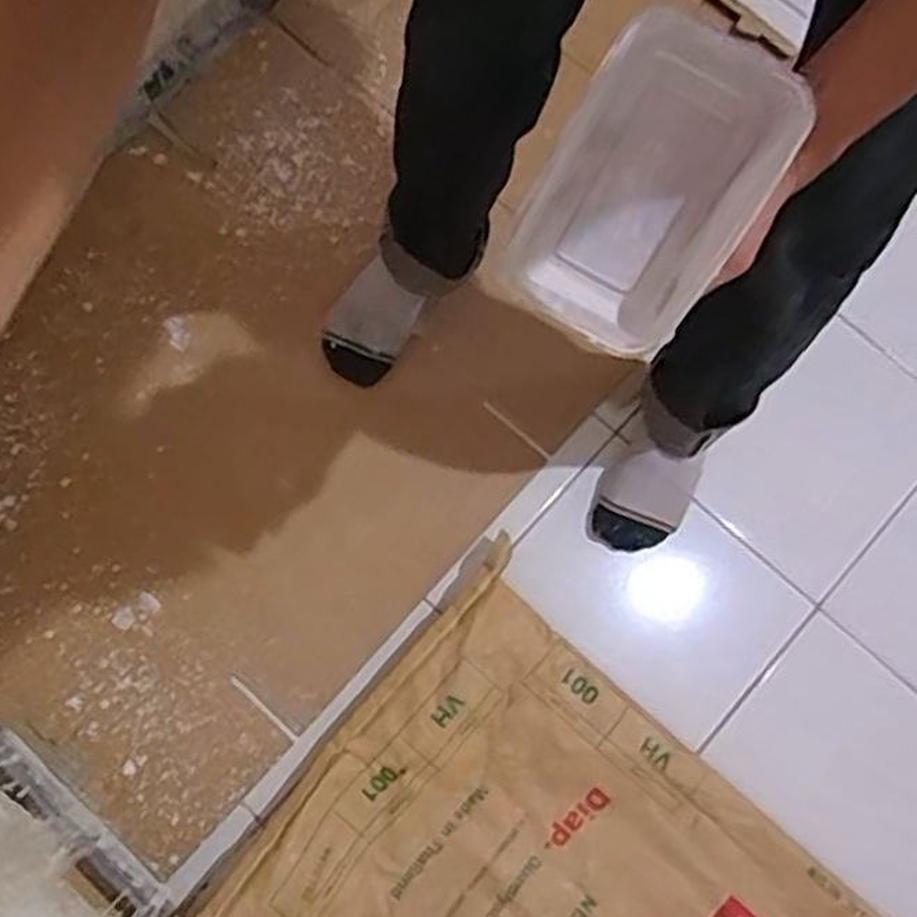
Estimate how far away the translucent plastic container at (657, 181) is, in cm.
53.6
